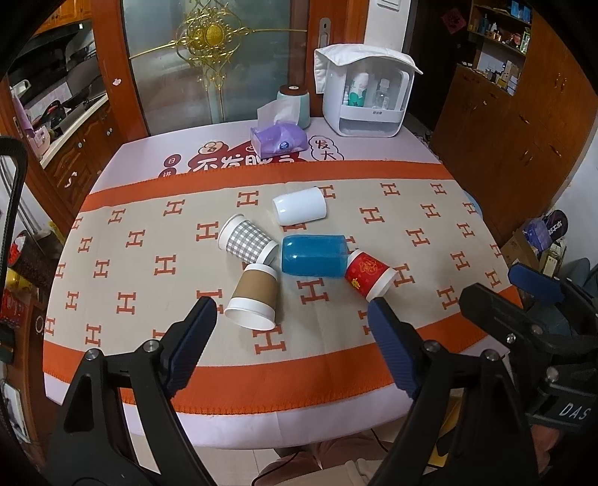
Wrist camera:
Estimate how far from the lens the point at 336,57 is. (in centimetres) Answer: about 47.9 centimetres
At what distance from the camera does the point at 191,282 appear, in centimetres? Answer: about 37.4 centimetres
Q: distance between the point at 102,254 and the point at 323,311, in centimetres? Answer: about 48.9 centimetres
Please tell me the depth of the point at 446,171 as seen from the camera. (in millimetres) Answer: about 627 millimetres
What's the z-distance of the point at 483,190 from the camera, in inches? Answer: about 59.4 inches
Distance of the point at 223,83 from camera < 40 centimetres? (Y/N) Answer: N
